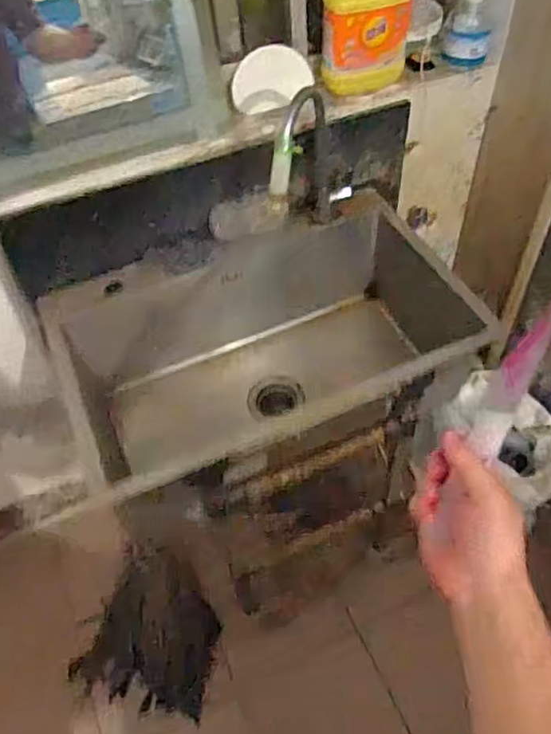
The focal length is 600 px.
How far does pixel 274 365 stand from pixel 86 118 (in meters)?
0.578

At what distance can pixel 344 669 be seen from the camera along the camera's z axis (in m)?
1.377

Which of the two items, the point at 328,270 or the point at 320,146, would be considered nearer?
the point at 320,146

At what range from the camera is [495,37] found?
113.1 cm

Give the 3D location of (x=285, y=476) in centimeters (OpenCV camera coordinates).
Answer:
(1.6, 17.5, 96.4)

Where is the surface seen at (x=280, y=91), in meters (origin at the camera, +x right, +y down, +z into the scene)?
(0.009, -0.495, 1.067)

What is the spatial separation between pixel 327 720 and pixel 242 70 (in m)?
1.348

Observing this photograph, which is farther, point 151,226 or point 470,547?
point 151,226

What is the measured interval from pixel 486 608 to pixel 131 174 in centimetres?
85.8

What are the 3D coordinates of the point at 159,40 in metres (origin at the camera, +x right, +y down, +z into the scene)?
(-0.178, -0.501, 0.914)

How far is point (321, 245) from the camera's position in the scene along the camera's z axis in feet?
3.893

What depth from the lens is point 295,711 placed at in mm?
1361

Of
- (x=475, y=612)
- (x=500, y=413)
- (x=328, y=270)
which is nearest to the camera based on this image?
(x=475, y=612)

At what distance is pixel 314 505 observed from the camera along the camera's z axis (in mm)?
1569

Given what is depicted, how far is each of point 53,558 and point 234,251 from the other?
906 millimetres

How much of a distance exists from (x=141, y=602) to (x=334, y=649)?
18.35 inches

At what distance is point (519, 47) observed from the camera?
111.5 centimetres

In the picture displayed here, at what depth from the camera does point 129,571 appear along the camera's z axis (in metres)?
1.459

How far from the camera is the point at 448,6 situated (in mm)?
1147

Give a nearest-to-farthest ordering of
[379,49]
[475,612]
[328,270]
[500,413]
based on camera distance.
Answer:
[475,612]
[379,49]
[328,270]
[500,413]

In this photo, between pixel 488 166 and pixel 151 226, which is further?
pixel 488 166

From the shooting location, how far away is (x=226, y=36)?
98.1cm

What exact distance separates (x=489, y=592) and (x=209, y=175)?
33.23 inches
